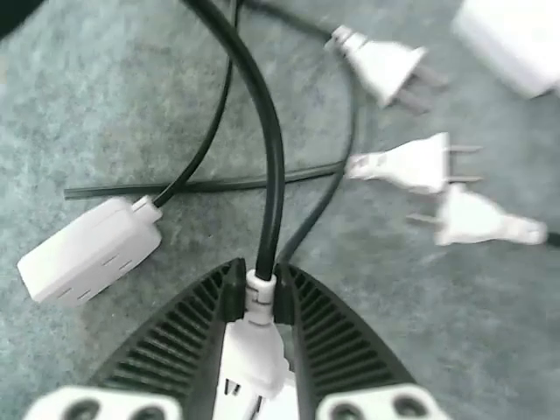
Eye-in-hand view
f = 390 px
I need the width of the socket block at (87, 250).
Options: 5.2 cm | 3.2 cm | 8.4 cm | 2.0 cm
3.2 cm

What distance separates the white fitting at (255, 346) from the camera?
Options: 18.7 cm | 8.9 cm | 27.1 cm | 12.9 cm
12.9 cm

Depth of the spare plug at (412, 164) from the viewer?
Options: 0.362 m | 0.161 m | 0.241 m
0.161 m

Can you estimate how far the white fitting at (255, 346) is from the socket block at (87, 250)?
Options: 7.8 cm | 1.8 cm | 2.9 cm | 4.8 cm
7.8 cm

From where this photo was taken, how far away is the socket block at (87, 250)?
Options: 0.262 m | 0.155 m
0.155 m

